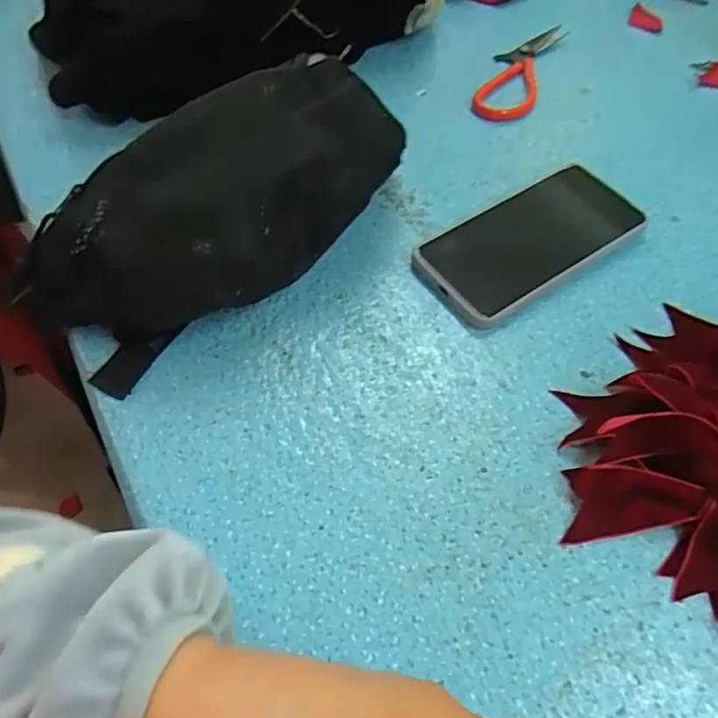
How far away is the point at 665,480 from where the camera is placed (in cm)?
32.2

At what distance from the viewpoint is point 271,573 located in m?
0.31

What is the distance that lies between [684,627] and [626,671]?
0.04 metres

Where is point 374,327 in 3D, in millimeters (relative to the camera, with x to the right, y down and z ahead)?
(10, -20, 395)

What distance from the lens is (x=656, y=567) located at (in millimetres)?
316

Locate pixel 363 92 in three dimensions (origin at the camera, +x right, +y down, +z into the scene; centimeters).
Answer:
(0.3, -18.8, 43.7)

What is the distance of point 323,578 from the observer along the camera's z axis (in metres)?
0.31

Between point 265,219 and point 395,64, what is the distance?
28.5 centimetres

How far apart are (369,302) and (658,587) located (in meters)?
0.23

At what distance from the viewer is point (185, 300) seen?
35.1 cm

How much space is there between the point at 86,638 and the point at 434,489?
19.1cm

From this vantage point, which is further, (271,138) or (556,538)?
(271,138)

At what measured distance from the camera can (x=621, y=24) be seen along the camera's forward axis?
599mm

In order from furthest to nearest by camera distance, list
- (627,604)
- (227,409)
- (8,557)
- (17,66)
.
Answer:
1. (17,66)
2. (227,409)
3. (627,604)
4. (8,557)

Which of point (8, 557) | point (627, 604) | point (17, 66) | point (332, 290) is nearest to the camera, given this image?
point (8, 557)

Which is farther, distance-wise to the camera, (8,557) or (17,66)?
(17,66)

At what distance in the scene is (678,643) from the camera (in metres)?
0.30

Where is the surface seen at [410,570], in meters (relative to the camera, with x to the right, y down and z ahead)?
(0.026, 0.106, 0.312)

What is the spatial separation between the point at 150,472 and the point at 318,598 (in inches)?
4.47

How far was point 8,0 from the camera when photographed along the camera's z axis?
0.58 meters

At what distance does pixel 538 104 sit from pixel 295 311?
296 millimetres

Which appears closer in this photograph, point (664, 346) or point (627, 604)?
point (627, 604)

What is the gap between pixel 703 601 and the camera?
307 millimetres
